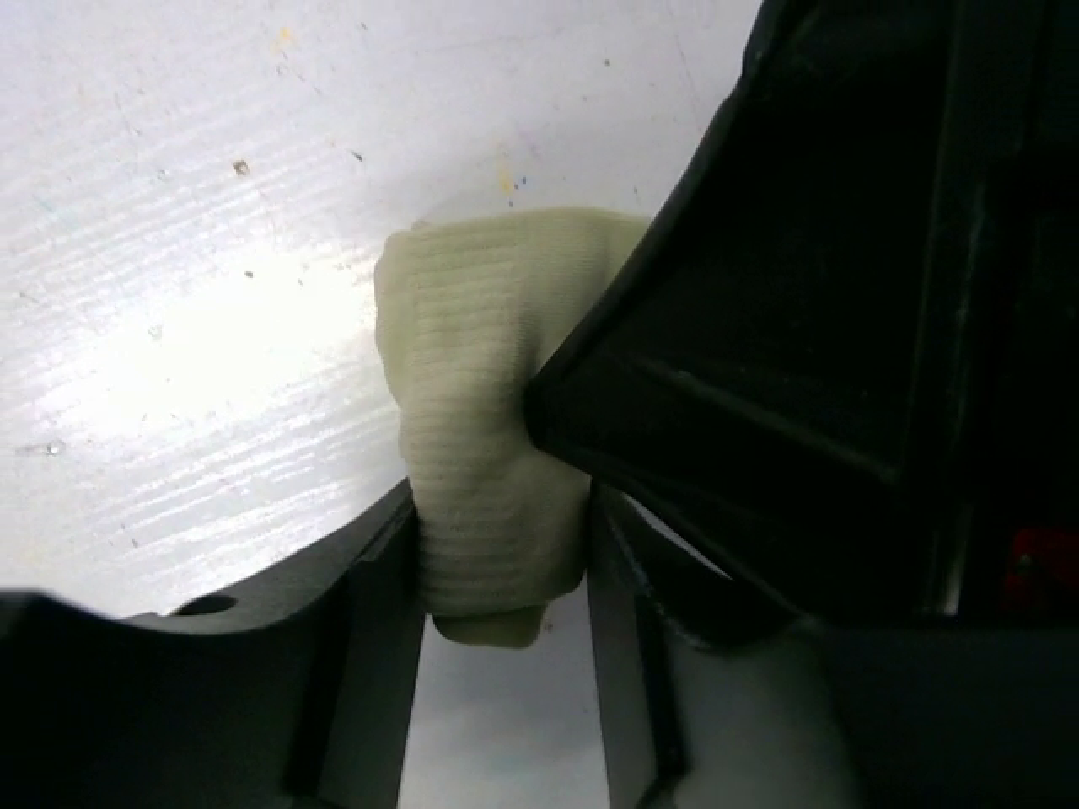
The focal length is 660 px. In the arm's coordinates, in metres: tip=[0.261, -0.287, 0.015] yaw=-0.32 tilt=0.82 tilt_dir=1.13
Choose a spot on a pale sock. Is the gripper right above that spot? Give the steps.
Pale sock: pixel (489, 386)
Going straight down, the gripper lands at: (510, 487)
Offset right in the picture ≈ -0.007 m
Offset up in the picture ≈ 0.024 m
Picture right, in the arm's axes = (cos(yaw), sin(yaw)) = (cos(-0.32), sin(-0.32)) = (0.949, -0.315)
Picture up, in the arm's axes = (-sin(yaw), cos(yaw)) = (0.315, 0.949)
Move = offset right · picture right + offset up · picture up = -0.007 · (0.949, -0.315) + 0.024 · (0.315, 0.949) = (0.001, 0.025) m
New position = tip + move = (0.261, -0.287) + (0.001, 0.025) = (0.262, -0.262) m
Distance to move = √(0.001² + 0.025²) = 0.025 m
Lined up (within 0.02 m)? 0.025 ≥ 0.02, so no
